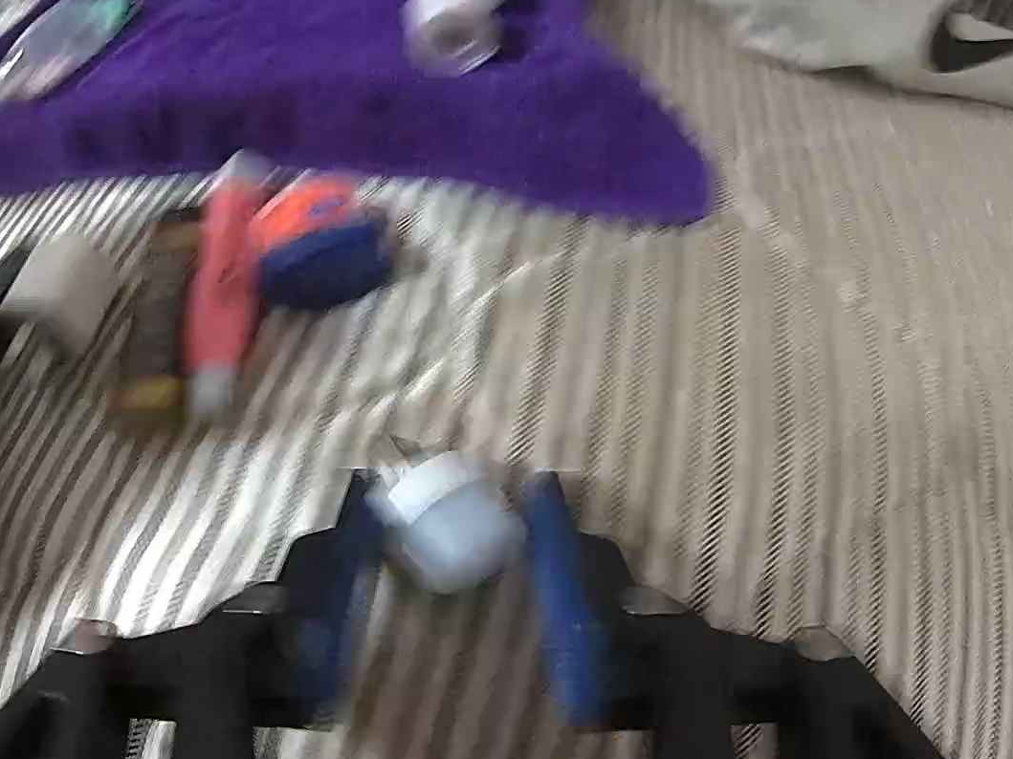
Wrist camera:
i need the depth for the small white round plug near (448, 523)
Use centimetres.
10.3cm.
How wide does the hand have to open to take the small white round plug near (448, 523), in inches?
1.0in.
